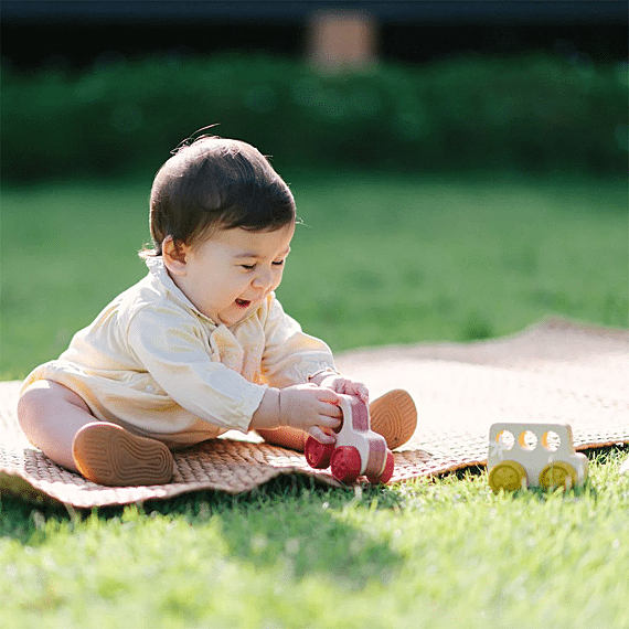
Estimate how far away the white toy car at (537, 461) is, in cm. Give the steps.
Endpoints: (487, 460), (587, 459)
True size ~ 22.9 cm
Size in pixels = sqrt((587 - 487)**2 + (460 - 459)**2) = 100 px
Focal length ~ 990 px
Distance = focal length * true size / size in pixels = 990 * 22.9 / 100 = 226.7 cm
